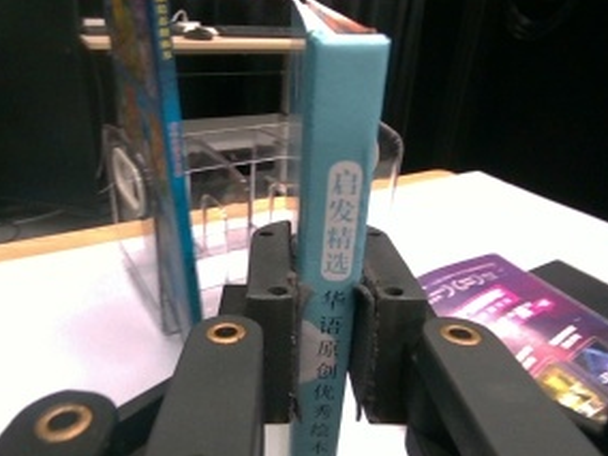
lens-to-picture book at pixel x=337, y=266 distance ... 8 cm
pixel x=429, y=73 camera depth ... 162 cm
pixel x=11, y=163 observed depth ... 168 cm
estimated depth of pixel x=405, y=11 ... 251 cm
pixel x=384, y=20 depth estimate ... 251 cm
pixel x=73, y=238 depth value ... 51 cm
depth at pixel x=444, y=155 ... 173 cm
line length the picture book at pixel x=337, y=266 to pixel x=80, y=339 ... 35 cm
